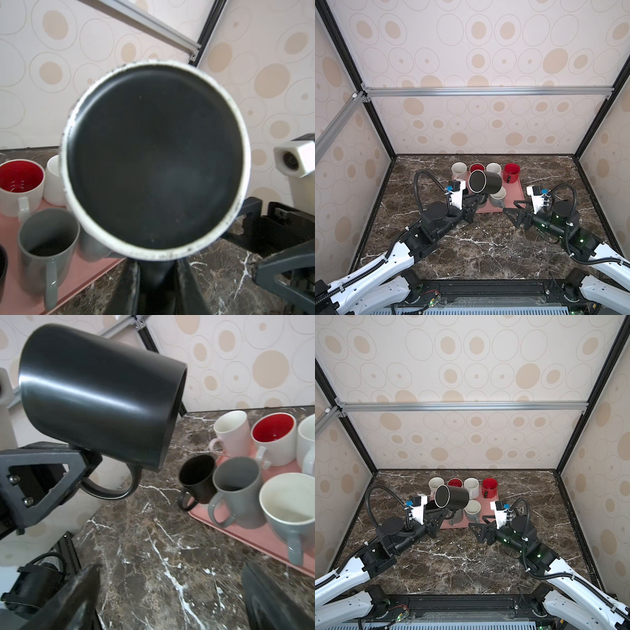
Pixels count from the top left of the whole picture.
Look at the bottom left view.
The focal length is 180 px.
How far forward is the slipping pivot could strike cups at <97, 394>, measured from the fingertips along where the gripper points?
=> 54 mm
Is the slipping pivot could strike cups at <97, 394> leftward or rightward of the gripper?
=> Left
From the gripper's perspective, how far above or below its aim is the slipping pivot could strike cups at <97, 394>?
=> 78 mm up
